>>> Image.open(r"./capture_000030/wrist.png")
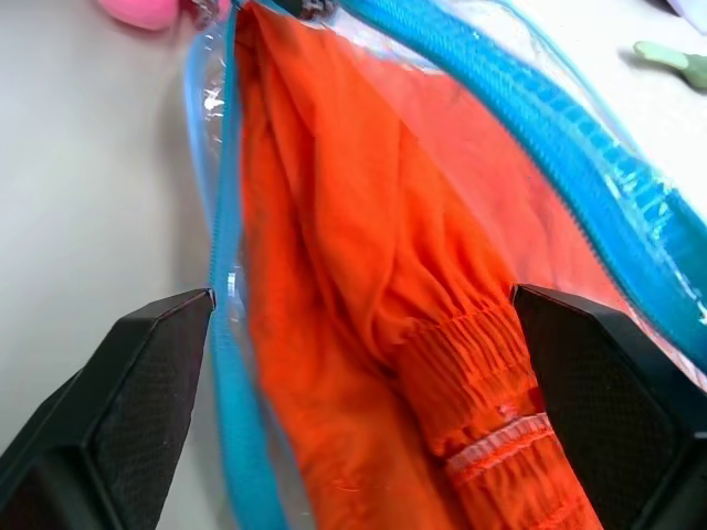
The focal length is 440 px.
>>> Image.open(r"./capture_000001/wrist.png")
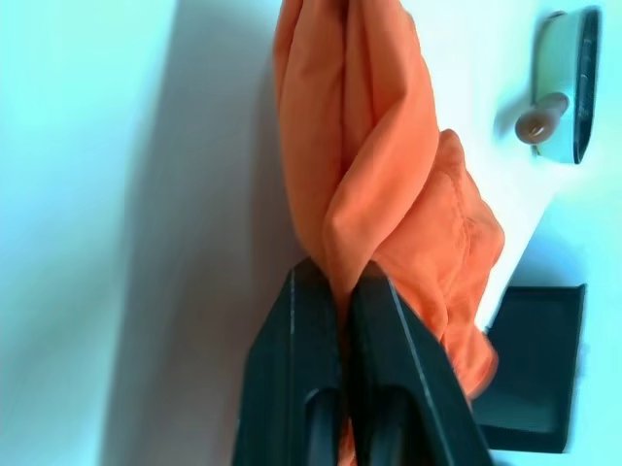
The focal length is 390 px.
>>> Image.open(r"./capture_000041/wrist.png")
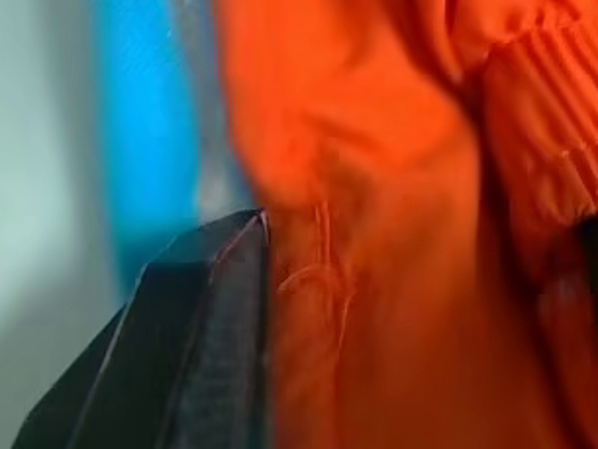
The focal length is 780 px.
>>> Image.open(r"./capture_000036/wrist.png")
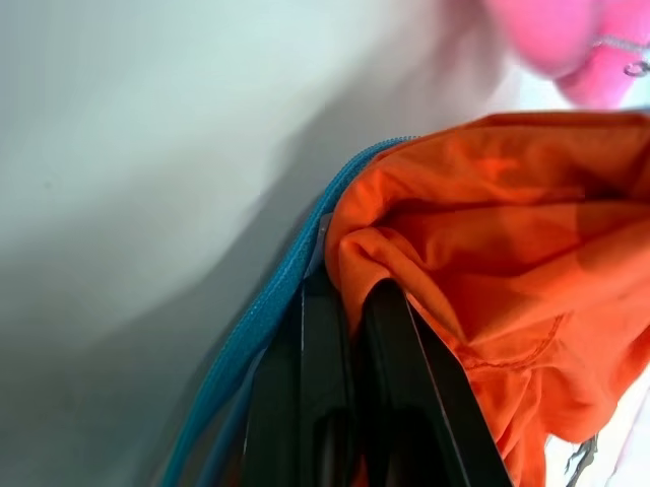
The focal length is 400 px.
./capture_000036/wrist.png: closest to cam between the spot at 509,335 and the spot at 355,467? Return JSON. {"value": "spot at 355,467"}
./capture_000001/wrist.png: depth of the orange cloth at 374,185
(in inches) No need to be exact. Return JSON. {"value_in": 3}
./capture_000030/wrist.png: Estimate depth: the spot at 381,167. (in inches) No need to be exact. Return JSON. {"value_in": 5}
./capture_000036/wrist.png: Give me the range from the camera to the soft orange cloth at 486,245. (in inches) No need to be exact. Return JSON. {"value_in": 3}
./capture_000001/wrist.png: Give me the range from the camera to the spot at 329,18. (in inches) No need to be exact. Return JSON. {"value_in": 3}
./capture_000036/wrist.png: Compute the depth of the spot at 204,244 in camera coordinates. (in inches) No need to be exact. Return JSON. {"value_in": 3}
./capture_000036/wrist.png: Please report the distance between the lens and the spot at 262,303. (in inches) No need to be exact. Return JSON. {"value_in": 3}
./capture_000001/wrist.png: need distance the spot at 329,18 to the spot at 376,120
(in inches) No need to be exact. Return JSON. {"value_in": 1}
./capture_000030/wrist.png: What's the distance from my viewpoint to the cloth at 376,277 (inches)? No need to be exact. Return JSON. {"value_in": 5}
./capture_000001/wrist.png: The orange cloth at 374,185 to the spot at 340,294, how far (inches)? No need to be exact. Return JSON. {"value_in": 1}
